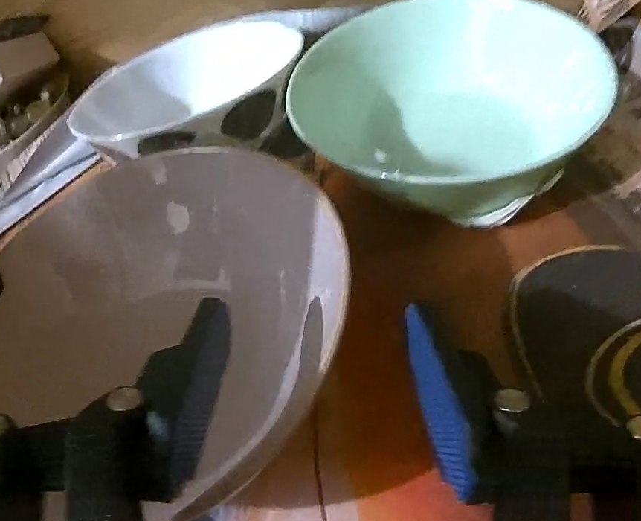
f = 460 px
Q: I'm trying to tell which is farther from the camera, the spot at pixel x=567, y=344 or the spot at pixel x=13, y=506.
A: I'd go with the spot at pixel x=567, y=344.
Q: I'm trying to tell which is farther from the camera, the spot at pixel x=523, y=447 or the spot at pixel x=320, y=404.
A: I'd go with the spot at pixel x=320, y=404.
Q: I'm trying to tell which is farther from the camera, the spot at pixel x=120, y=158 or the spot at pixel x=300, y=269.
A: I'd go with the spot at pixel x=120, y=158.
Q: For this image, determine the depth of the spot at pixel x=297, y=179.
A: 15.2 cm from the camera.
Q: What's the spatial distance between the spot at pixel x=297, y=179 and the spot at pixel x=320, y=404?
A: My estimate is 7.7 cm.
